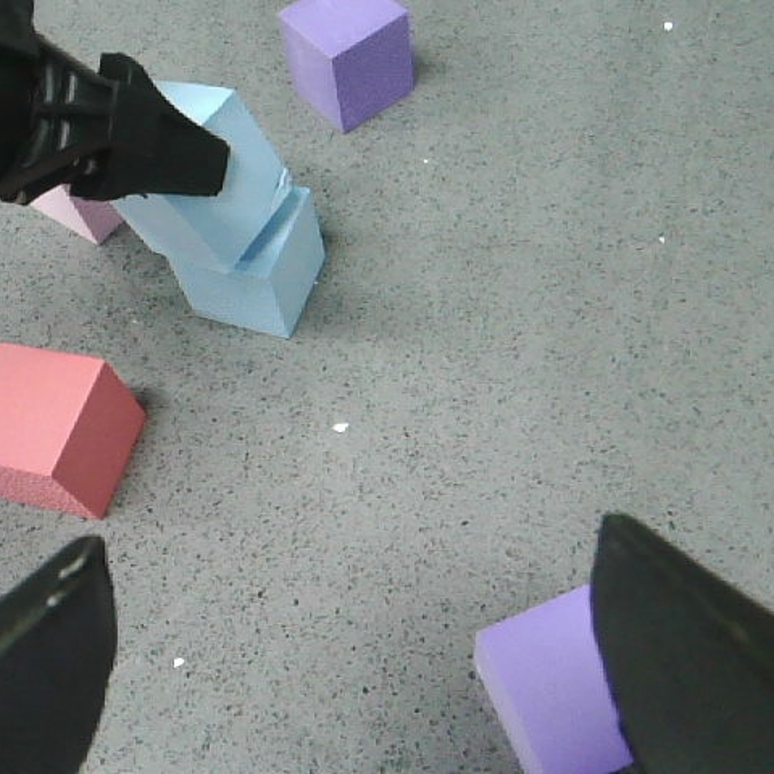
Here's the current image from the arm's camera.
1. Does dragging the blue block located at (258, 297) rightward take it away from the middle of the image?
no
2. If a tape measure were stretched from the blue block located at (258, 297) to the textured red cube located at (44, 431), which way would it unroll in the image, right or left?
left
3. Measuring the gap starting at the gripper and ending at the textured red cube located at (44, 431), which direction would the ruler point, from the camera's view, left or right?
left
